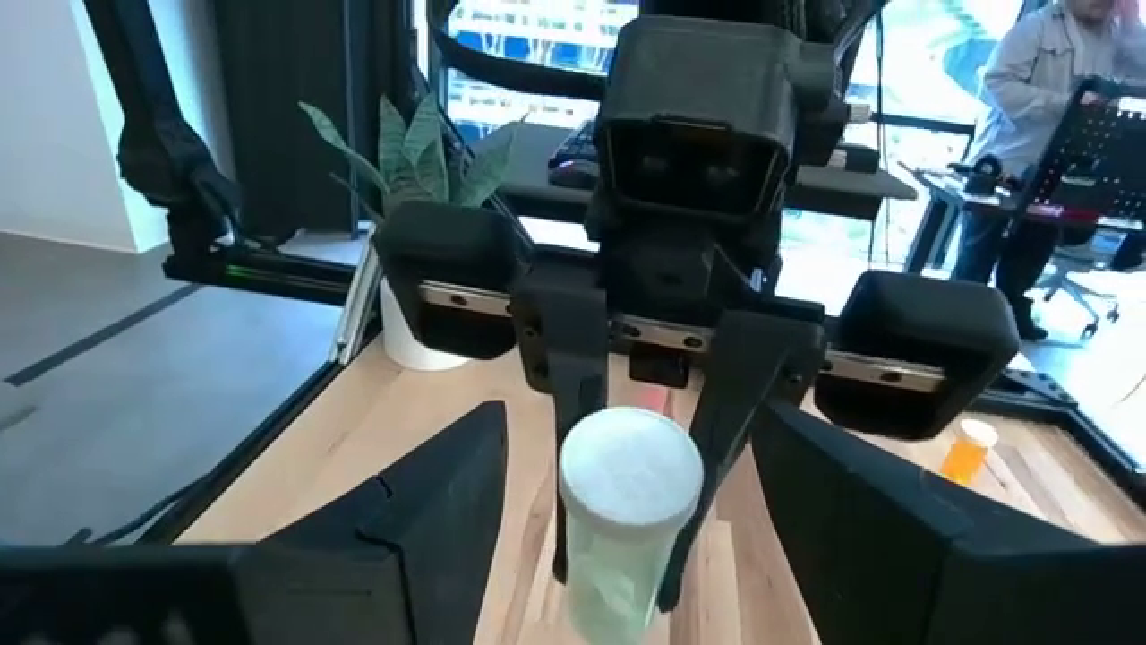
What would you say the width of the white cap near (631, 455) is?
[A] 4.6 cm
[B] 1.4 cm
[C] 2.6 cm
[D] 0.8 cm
C
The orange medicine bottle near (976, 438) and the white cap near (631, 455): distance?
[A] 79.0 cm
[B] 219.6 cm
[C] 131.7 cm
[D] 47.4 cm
D
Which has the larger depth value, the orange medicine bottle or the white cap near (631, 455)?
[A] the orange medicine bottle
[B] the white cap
A
